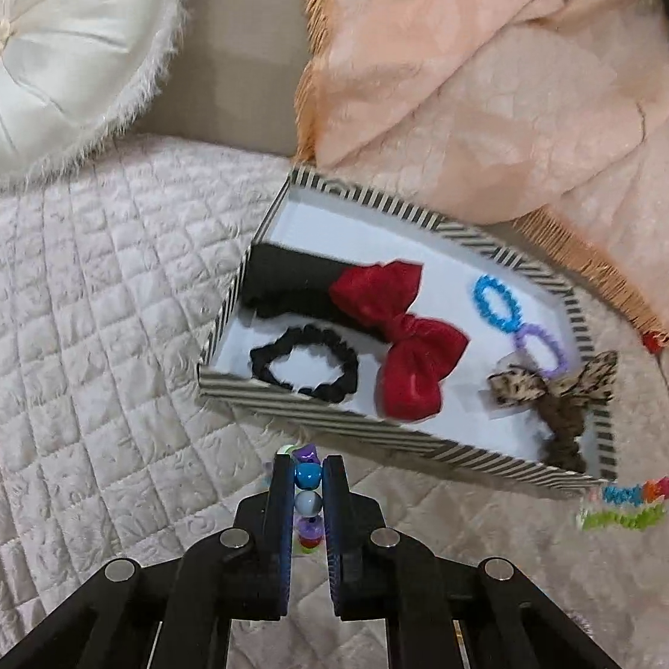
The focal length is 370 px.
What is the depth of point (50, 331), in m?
0.217
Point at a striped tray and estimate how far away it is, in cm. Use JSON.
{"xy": [244, 391], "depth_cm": 20.2}
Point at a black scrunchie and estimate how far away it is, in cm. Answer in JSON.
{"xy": [345, 354], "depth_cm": 24.3}
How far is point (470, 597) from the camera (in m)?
0.063
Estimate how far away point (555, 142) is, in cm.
27.6
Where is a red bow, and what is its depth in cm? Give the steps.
Position in the image: (378, 294)
Endpoints: (374, 265), (441, 406)
Apparent size = sqrt((441 - 374)^2 + (406 - 265)^2) = 156 px
Actual size ≈ 10.6 cm
Depth = focal length * actual size / apparent size = 370 * 10.6 / 156 = 25.1 cm
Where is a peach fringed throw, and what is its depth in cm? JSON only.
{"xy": [555, 112], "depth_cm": 25.8}
